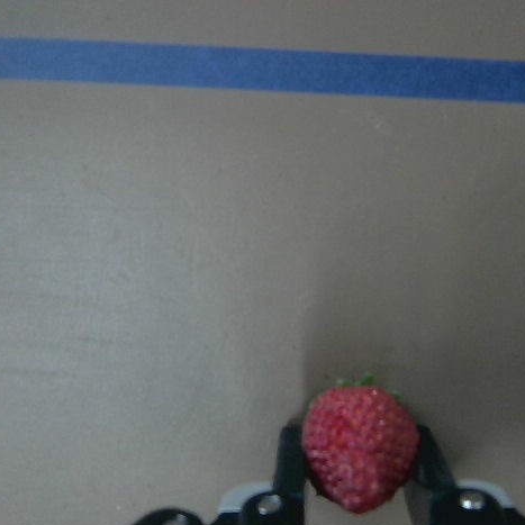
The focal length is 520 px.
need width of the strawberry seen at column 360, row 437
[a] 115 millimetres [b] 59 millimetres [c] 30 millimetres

[c]

